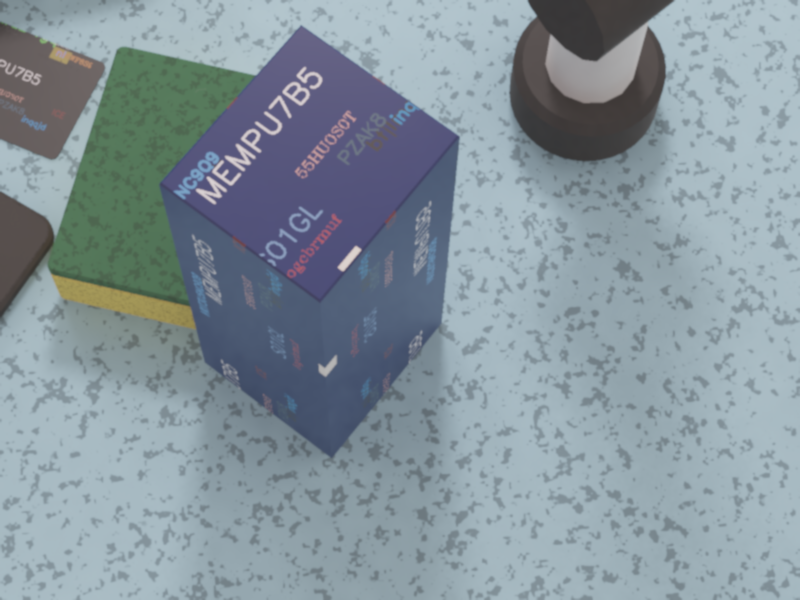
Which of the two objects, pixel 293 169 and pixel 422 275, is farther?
pixel 422 275

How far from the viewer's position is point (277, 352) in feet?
2.496

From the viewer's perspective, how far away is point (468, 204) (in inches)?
35.14

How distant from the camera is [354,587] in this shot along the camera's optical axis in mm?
831

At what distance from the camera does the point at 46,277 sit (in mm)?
878

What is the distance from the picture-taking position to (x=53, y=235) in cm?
88.0

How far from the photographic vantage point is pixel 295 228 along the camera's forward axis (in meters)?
0.674

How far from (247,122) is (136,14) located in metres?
0.257

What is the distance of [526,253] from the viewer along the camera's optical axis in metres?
0.885

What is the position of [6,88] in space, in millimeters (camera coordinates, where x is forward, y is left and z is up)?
(909, 183, 98)

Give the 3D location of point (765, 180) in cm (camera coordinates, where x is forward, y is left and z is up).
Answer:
(89.9, -16.8, 5.5)

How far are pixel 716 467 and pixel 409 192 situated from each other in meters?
0.245

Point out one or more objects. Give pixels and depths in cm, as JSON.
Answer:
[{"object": "sponge", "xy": [123, 179], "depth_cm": 85.5}]

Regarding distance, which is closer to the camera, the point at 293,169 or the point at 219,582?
the point at 293,169

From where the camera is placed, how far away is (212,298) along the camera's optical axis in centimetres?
76.0

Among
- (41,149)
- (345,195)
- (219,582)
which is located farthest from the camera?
(41,149)

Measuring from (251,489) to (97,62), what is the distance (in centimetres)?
21.8

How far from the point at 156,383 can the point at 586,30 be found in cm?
24.4
